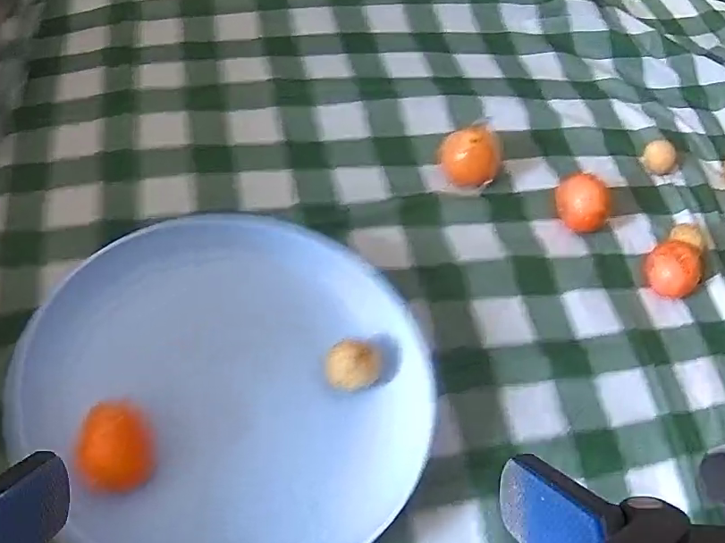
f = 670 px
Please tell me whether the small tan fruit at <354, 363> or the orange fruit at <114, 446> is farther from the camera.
small tan fruit
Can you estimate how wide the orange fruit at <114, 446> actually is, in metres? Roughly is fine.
0.03
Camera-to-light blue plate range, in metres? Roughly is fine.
0.27
